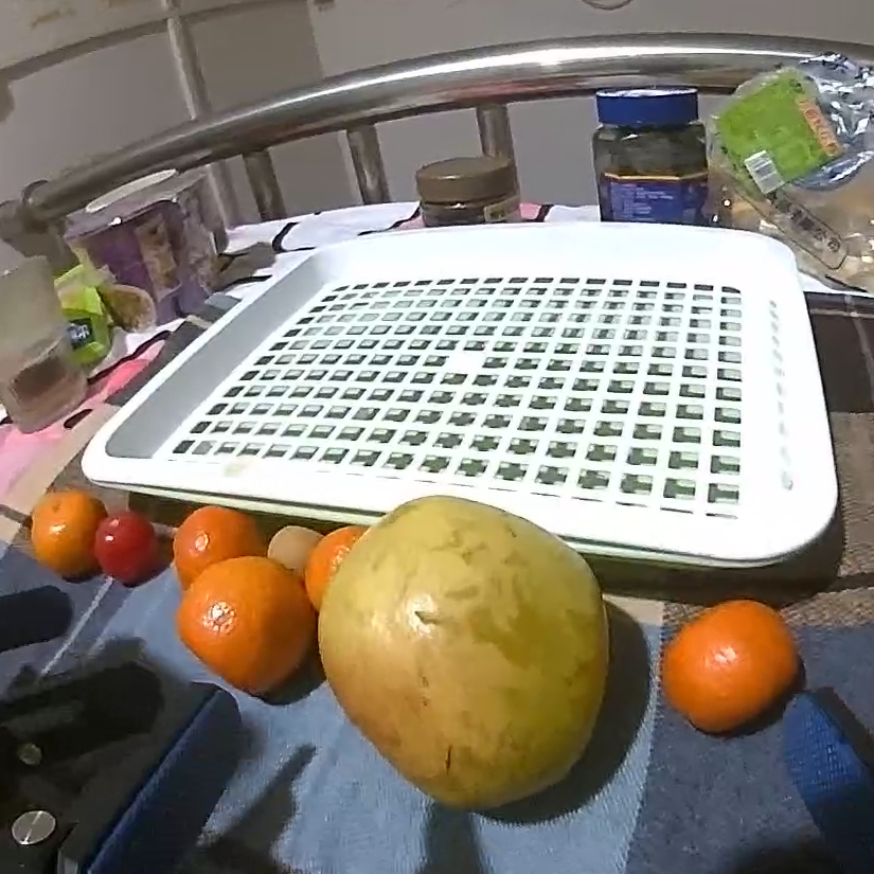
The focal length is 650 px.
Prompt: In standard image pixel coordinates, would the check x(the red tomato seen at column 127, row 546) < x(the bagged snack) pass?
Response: Yes

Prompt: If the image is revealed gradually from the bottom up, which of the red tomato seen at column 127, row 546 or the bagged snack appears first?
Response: The red tomato

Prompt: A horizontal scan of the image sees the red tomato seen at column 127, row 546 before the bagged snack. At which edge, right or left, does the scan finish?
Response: Right

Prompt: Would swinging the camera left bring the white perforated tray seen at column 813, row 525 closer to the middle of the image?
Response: No

